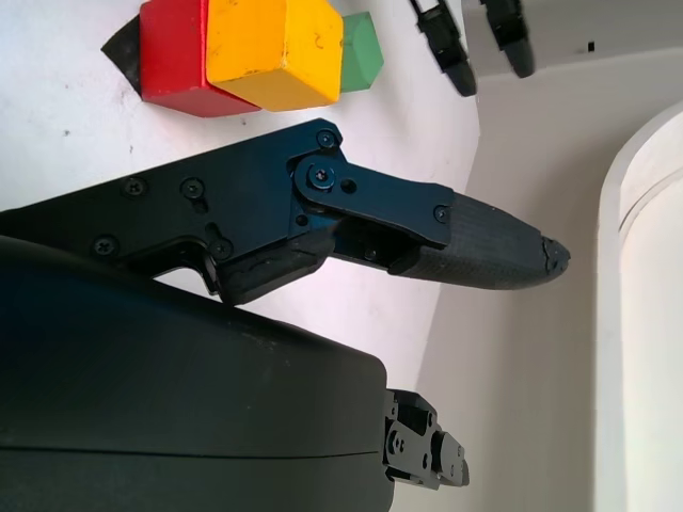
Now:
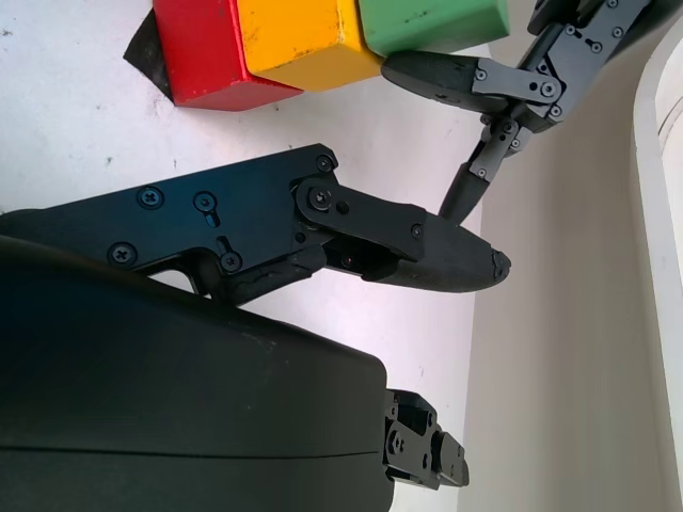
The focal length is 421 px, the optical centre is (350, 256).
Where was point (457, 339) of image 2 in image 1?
[401, 380]
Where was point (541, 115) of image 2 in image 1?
moved
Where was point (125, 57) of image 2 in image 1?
[103, 49]
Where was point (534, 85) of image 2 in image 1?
moved
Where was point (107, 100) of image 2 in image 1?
[76, 82]
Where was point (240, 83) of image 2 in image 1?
[199, 89]
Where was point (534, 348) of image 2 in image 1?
[479, 403]
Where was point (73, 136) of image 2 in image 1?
[36, 104]
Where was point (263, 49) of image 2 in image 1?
[221, 64]
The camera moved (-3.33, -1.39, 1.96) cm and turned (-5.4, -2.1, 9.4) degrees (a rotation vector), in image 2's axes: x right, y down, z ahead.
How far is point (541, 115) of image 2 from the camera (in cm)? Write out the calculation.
Same point in image 1: it moved, so can't triangulate
Estimated depth ≈ 20.2 cm
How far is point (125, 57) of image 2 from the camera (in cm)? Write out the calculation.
Same point in image 1: (103, 49)
Lens distortion: small
With the camera's turn undone = (103, 49) rotated by (5.4, 2.1, -9.4) degrees = (78, 47)
Shift in x = 78 − 125 = -47 px
Pixels from centre = 78 − 350 = -272 px
Depth = (focal length × move right − pixels from centre × move ahead) / shift = (421 × (-3.33) − (-272) × 1.96) / (-47) = (-1401.93 − (-533.12)) / (-47) = -868.81 / (-47) = 18.5 cm
